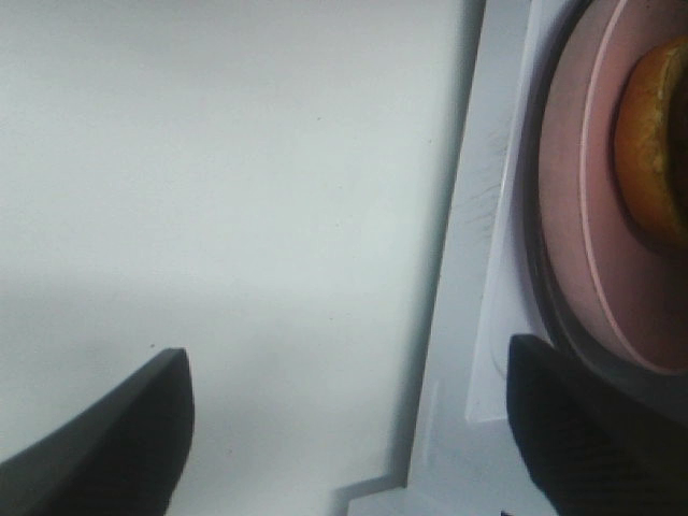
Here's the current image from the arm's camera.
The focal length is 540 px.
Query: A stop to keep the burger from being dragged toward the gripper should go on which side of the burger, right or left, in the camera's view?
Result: left
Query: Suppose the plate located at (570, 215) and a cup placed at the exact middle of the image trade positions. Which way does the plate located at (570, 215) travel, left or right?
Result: left
